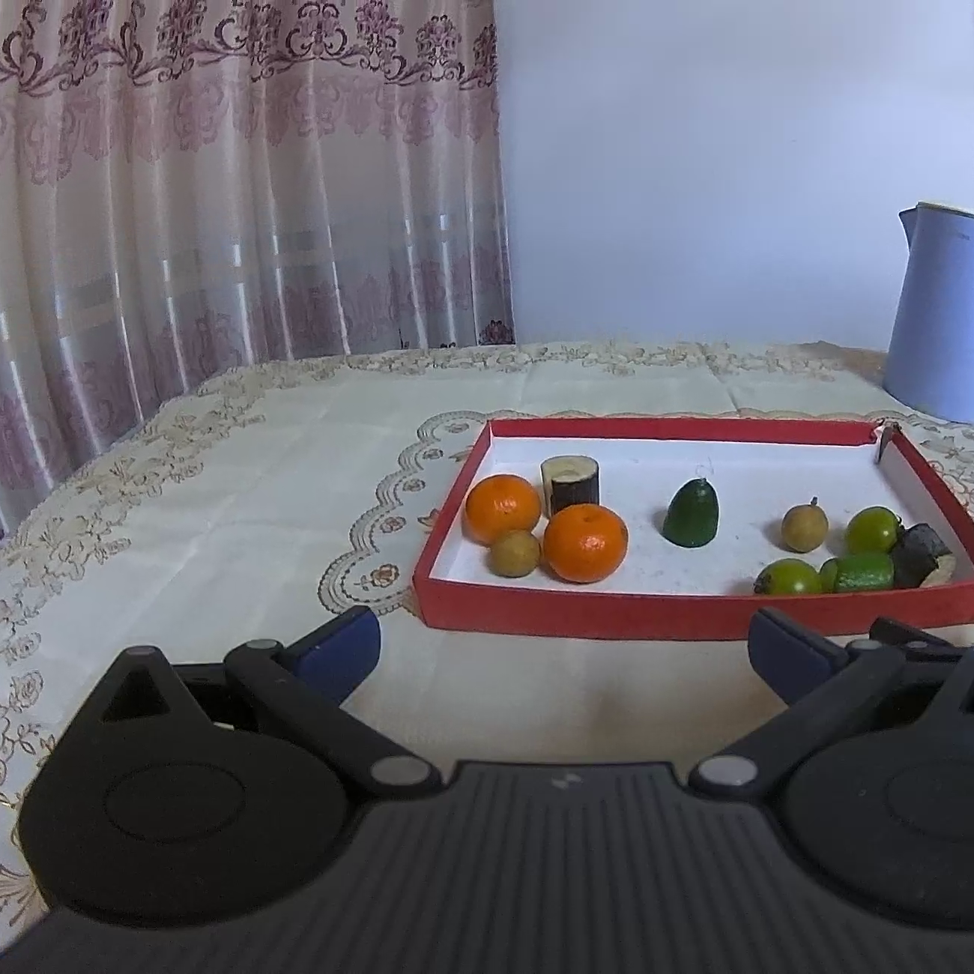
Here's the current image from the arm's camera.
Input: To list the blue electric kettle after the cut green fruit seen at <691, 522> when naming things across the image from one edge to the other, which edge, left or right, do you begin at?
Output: Left
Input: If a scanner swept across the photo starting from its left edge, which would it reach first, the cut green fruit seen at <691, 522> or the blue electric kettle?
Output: The cut green fruit
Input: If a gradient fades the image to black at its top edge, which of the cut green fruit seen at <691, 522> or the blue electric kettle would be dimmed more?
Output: The blue electric kettle
